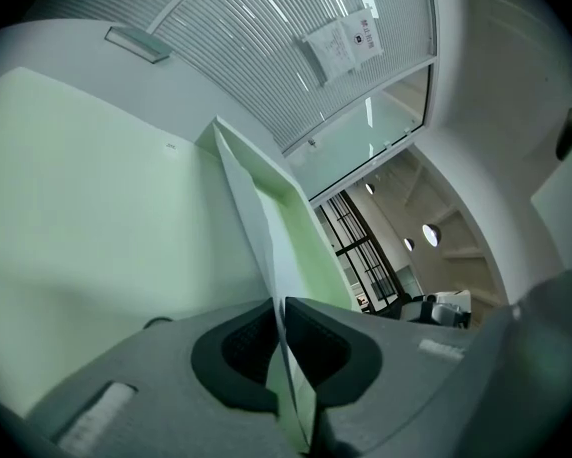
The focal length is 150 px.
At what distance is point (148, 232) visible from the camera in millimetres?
99

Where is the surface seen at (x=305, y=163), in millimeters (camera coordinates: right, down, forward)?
(240, -809, 1756)

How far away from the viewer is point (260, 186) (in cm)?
28.9

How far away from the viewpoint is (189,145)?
0.609 feet

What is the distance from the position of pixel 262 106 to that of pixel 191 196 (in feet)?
2.986

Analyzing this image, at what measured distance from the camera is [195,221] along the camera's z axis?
143mm

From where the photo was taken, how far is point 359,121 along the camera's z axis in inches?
51.11

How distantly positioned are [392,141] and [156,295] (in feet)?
7.625

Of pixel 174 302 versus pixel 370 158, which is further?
pixel 370 158

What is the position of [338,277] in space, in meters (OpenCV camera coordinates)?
(0.080, 0.075, 0.219)

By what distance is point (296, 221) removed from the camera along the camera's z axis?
281 millimetres

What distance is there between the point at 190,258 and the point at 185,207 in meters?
0.056

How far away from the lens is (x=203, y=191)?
17.2 cm

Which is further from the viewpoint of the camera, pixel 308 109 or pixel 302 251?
pixel 308 109

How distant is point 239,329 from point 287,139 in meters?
1.194

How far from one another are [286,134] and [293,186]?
909 mm

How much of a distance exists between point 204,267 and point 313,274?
0.171 m

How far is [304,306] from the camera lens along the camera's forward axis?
8.8cm

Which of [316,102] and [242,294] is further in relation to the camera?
[316,102]

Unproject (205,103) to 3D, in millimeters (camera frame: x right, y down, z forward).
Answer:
(-234, -363, 328)

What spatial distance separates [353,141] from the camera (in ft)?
4.921

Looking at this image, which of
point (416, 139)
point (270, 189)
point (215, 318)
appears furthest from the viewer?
point (416, 139)

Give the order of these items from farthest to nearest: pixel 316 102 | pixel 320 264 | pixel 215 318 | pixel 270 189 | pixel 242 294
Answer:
1. pixel 316 102
2. pixel 270 189
3. pixel 320 264
4. pixel 242 294
5. pixel 215 318
